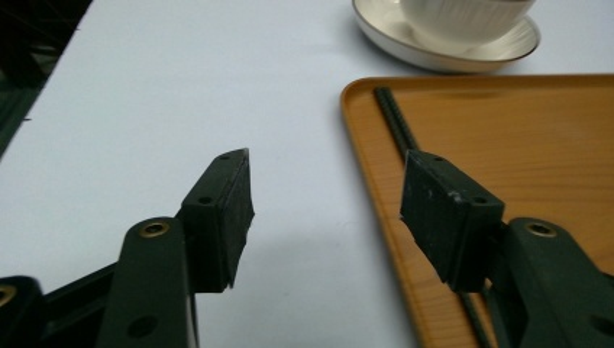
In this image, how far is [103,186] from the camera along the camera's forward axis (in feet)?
0.581

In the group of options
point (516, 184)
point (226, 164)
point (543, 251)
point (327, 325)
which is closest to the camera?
point (543, 251)

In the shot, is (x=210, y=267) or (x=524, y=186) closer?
(x=210, y=267)

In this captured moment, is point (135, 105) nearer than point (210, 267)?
No

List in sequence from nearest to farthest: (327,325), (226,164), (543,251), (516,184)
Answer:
(543,251) < (226,164) < (327,325) < (516,184)

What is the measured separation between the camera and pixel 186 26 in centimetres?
29.1

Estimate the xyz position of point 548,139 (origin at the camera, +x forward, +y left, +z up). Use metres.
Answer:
(0.242, -0.187, 0.027)

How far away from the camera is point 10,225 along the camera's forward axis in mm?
158

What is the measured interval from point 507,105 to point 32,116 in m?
0.355

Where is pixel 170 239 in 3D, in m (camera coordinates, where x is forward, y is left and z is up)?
(0.070, 0.030, -0.015)

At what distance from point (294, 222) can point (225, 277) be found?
97 millimetres

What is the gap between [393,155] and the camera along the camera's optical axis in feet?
0.696

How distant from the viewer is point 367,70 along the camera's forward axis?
28.6 centimetres

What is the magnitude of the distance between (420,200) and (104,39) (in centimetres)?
29.2

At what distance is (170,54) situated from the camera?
0.262 metres

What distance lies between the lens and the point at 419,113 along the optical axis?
9.58 inches

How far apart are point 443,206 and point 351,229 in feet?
0.326

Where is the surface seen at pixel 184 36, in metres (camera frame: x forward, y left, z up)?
(0.281, 0.110, 0.123)

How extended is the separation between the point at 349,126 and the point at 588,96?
0.245 meters

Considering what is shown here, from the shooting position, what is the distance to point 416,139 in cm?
22.6

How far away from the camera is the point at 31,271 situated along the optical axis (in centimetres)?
14.5

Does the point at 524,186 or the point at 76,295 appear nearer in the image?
the point at 76,295

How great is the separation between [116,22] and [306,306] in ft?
0.969
